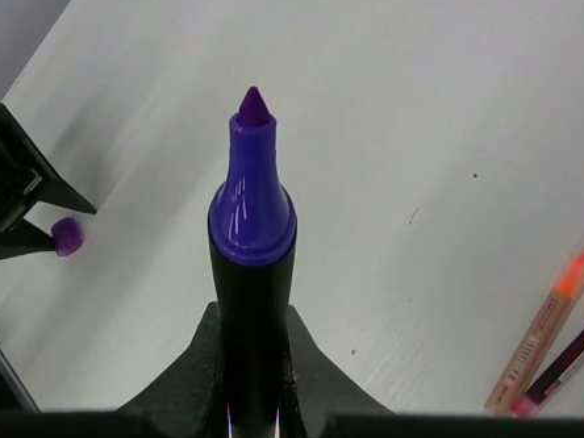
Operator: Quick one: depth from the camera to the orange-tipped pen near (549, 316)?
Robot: 284 millimeters
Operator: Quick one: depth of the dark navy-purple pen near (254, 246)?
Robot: 88 millimeters
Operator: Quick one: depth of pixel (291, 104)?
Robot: 421 millimeters
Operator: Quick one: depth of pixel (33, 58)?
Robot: 618 millimeters
